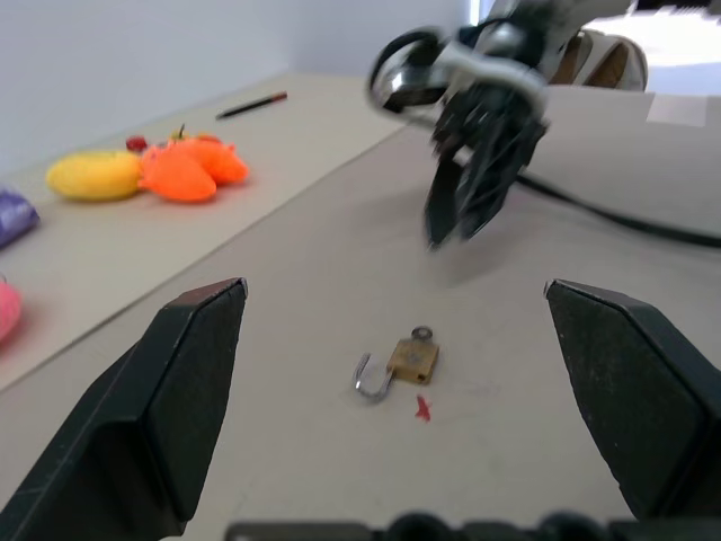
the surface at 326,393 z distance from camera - 0.236 metres
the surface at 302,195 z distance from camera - 0.441 metres
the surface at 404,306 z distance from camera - 0.286 metres
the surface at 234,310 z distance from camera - 0.097 metres
